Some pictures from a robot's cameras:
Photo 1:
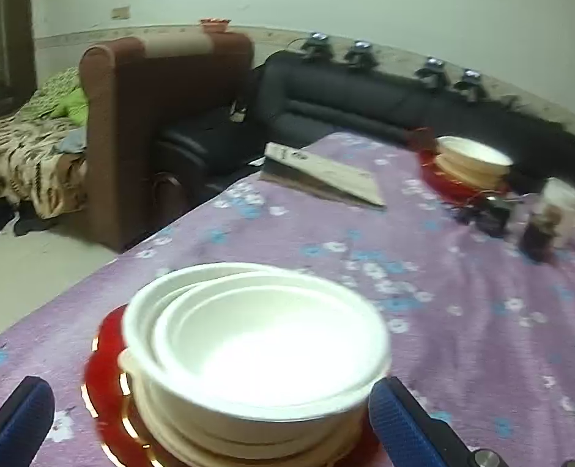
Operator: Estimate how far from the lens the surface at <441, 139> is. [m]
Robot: Its depth is about 0.66 m.
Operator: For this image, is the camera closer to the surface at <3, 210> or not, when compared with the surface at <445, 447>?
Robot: No.
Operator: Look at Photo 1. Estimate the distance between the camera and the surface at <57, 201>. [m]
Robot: The surface at <57, 201> sits about 1.44 m away.
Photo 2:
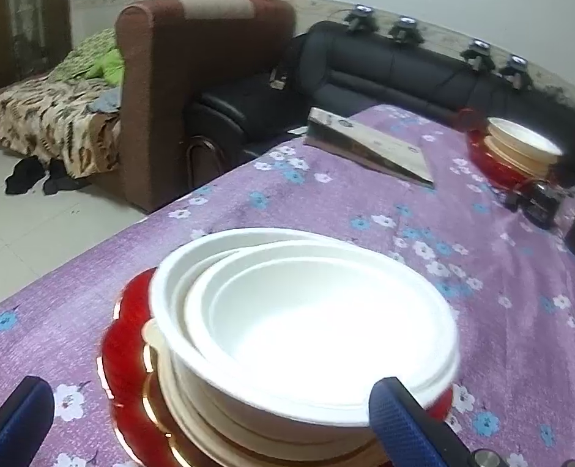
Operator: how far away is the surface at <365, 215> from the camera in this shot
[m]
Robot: I'd estimate 0.40 m.
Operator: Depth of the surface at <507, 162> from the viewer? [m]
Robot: Close to 0.54 m.
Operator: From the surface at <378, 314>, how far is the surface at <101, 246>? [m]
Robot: About 0.23 m apart.
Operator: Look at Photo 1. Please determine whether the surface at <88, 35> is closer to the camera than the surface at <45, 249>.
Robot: No.
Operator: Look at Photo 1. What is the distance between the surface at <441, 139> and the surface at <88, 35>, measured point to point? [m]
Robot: 2.60 m
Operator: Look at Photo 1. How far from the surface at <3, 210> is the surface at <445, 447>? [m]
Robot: 2.16 m or so.
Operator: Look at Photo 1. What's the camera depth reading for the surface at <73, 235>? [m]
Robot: It's 1.59 m away.
